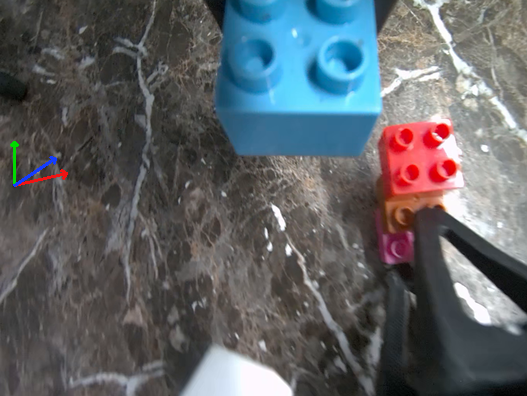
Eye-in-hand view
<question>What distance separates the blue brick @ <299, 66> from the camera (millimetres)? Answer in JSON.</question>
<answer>{"result_mm": 53}</answer>
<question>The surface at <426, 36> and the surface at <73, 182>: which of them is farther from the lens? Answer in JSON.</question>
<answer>{"result": "surface at <73, 182>"}</answer>
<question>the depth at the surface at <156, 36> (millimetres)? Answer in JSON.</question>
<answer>{"result_mm": 238}</answer>
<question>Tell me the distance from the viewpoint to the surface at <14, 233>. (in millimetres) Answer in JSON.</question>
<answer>{"result_mm": 239}</answer>
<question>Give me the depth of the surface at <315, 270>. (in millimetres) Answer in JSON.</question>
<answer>{"result_mm": 172}</answer>
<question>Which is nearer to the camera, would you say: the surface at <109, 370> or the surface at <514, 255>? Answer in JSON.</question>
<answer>{"result": "surface at <514, 255>"}</answer>
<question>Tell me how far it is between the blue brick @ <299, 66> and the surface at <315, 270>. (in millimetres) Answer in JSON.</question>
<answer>{"result_mm": 141}</answer>
